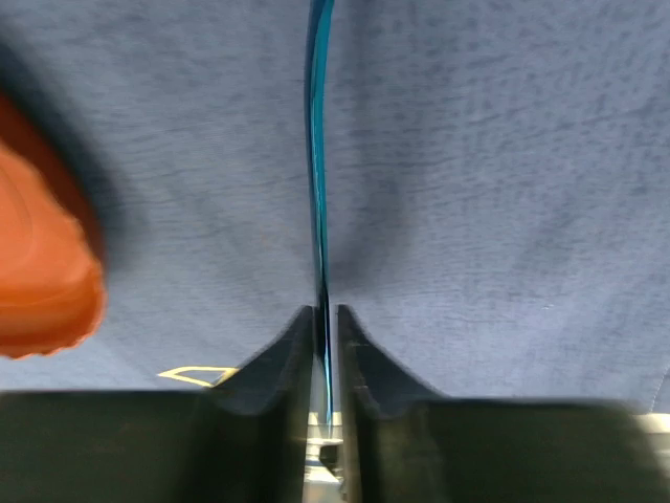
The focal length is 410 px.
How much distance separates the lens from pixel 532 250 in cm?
12.5

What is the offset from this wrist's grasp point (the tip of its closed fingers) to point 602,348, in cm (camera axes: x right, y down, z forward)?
(11.2, 1.8, 1.6)

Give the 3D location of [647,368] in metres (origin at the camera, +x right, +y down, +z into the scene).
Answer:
(0.133, 0.048, 0.173)

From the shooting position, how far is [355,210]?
0.392 ft

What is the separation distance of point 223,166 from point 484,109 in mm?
67

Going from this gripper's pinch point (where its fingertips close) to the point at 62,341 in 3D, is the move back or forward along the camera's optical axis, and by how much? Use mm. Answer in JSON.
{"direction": "forward", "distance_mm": 18}

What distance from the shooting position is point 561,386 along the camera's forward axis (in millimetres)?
195

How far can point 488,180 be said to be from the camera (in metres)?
0.106

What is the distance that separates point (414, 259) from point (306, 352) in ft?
0.163

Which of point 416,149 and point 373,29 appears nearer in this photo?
point 373,29

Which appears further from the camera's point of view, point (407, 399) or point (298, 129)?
point (298, 129)

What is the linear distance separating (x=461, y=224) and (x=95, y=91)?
0.333 feet

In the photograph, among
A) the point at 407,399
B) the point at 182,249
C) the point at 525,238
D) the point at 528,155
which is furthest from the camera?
the point at 182,249

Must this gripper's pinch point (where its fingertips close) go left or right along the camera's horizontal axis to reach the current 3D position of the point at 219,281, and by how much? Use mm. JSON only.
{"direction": "left", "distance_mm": 40}

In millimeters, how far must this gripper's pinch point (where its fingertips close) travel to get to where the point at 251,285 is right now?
30

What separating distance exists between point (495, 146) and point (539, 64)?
2.0 cm

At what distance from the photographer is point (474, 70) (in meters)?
0.085

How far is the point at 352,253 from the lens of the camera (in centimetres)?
13.4

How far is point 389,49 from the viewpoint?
3.29 inches

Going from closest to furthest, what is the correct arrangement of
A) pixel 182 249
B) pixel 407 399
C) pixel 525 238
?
pixel 407 399 → pixel 525 238 → pixel 182 249

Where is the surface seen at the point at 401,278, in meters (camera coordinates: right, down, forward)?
(0.023, 0.008, 0.142)

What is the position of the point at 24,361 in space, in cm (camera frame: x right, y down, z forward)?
(-18.6, 6.3, 24.2)

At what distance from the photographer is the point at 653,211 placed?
4.26 inches

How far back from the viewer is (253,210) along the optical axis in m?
0.123

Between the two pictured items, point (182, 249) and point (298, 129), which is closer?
point (298, 129)

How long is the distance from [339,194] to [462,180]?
3.3cm
